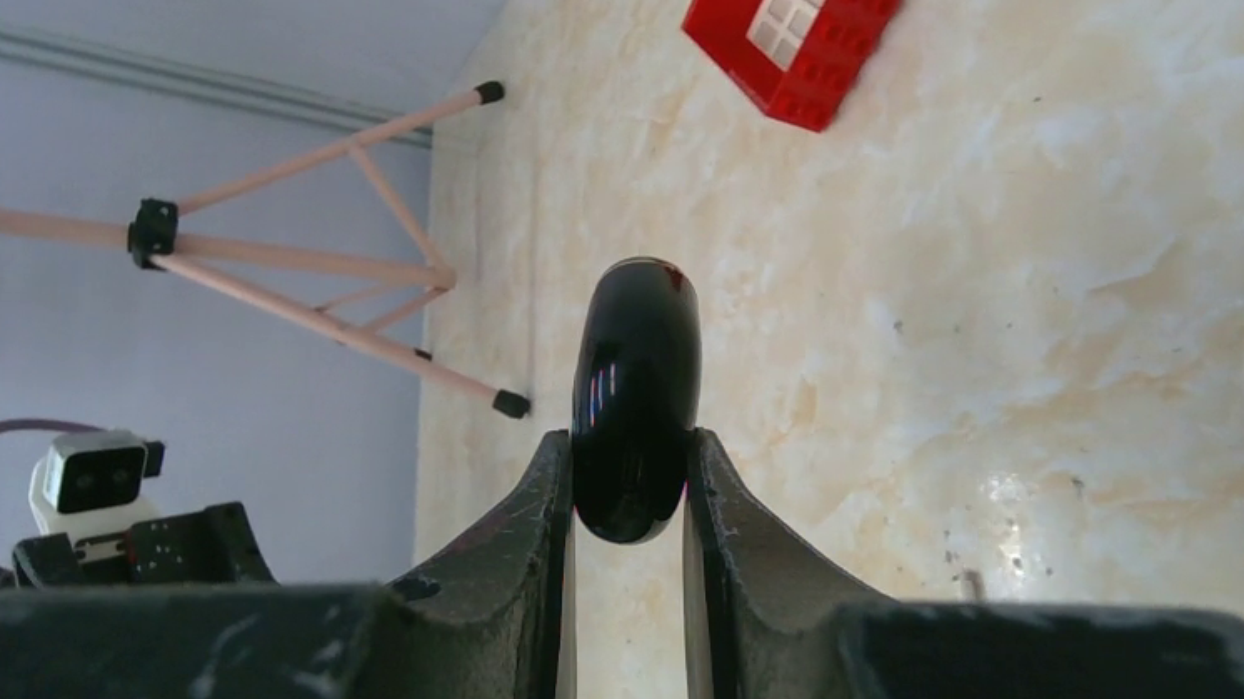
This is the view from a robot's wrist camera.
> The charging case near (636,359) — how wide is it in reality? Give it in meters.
0.022 meters.
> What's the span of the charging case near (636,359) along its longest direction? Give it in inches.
2.1 inches.
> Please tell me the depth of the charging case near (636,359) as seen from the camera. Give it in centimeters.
12.8 centimeters.
